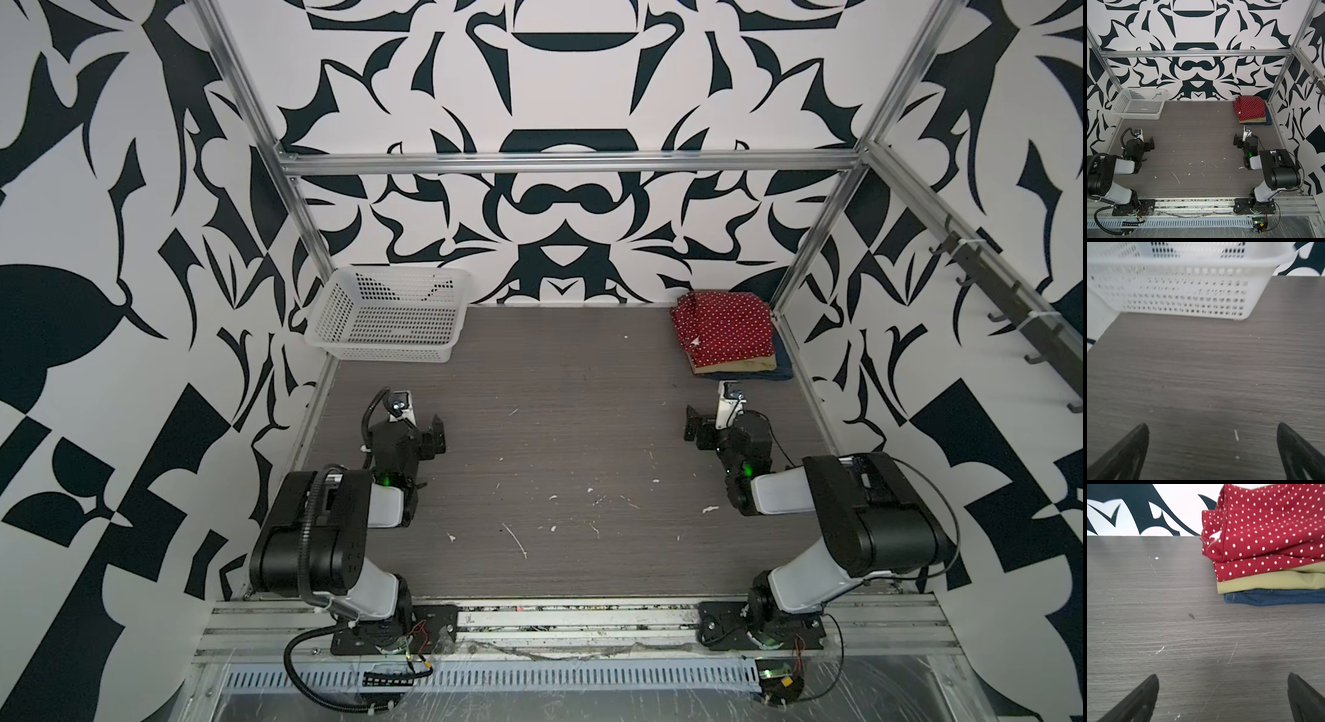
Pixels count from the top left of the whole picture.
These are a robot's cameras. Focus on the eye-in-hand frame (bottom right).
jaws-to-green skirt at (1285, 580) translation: 8.8 centimeters to the right, 3.2 centimeters up and 11.9 centimeters forward.
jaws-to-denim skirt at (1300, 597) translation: 12.2 centimeters to the right, 0.1 centimeters up and 12.9 centimeters forward.
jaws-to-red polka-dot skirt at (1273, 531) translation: 6.7 centimeters to the right, 8.9 centimeters up and 13.5 centimeters forward.
